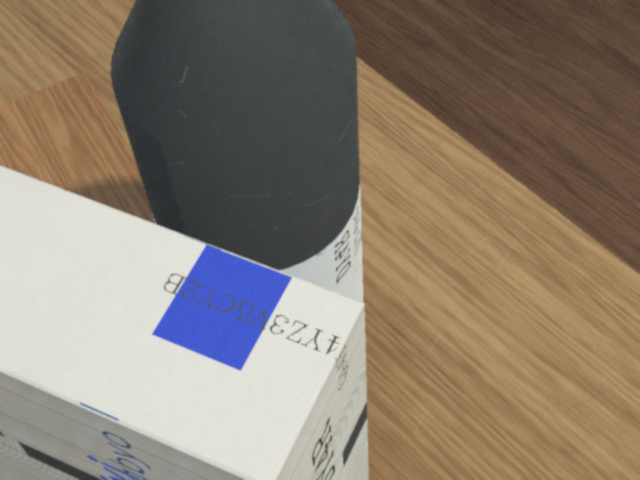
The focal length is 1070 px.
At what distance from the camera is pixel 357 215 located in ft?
1.465

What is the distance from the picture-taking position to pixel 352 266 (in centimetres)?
46.6

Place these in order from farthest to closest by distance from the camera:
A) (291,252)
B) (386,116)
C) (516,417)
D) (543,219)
(386,116)
(543,219)
(516,417)
(291,252)

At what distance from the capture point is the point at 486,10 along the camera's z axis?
1617mm

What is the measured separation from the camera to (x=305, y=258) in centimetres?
42.3

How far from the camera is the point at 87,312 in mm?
263

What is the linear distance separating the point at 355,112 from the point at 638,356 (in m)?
0.258

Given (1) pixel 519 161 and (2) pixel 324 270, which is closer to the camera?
(2) pixel 324 270

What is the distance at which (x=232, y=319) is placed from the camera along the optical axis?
26.0 cm

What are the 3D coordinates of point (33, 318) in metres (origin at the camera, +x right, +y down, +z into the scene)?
(-0.071, 0.019, 0.263)

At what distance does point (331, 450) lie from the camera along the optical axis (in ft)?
0.939

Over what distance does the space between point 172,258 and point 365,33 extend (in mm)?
1373

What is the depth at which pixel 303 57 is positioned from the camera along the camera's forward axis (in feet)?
1.157

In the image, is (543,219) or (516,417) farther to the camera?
(543,219)

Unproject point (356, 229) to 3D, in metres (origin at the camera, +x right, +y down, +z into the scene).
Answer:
(0.015, -0.004, 0.452)

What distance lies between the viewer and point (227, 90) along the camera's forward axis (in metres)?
0.346

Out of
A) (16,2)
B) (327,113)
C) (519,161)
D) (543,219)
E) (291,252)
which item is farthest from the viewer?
(519,161)

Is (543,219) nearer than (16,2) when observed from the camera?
Yes

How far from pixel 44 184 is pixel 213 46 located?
8.2 centimetres

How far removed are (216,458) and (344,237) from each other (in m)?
0.205

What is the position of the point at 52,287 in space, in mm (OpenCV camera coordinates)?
(-67, 12, 268)

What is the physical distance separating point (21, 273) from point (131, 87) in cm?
11.2
